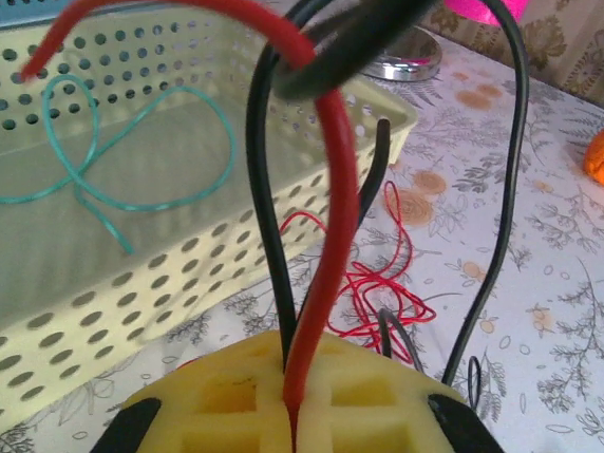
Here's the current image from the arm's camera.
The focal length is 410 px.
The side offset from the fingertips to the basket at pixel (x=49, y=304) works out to eighty millimetres to the left.
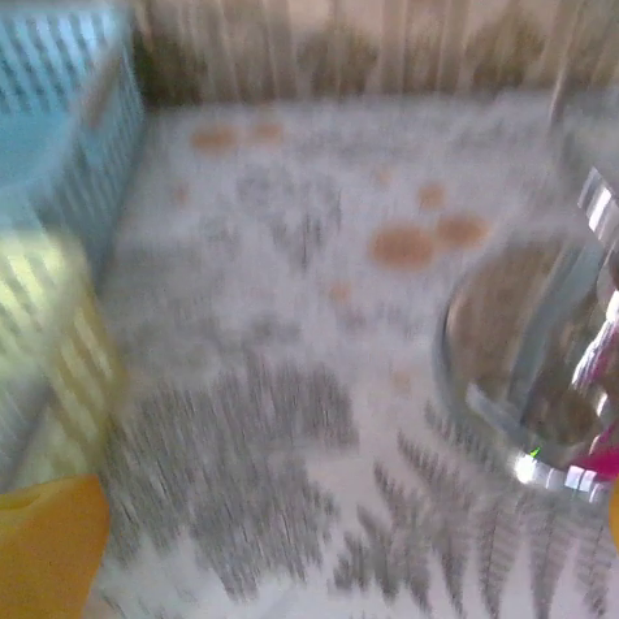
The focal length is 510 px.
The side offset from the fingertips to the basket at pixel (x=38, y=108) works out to two hundred thirty-nine millimetres to the left.
